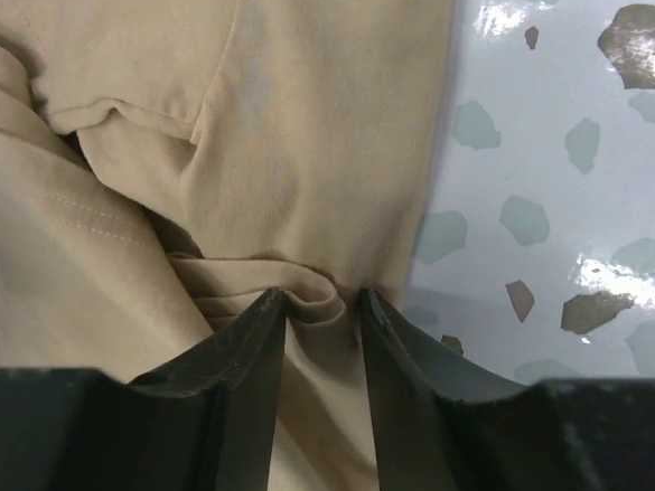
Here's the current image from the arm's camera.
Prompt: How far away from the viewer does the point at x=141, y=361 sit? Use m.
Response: 0.190 m

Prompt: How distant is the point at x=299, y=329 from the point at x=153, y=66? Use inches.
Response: 3.6 in

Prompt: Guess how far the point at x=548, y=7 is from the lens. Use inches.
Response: 4.2 in

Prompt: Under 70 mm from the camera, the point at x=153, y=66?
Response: no

